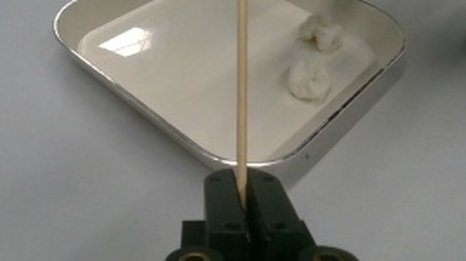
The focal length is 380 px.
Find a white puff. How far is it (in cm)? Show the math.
Location: (310, 80)
Edge pixels: (289, 80), (329, 80)
Size in pixels = 329 - 289 = 40 px
Physical size: about 2.1 cm
Depth = focal length * physical size / size in pixels = 380 * 2.1 / 40 = 19.9 cm
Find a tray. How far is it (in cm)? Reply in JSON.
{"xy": [145, 32], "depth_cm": 22.2}
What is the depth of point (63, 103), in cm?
18.8
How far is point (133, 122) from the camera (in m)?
0.183
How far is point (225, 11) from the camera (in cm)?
23.8
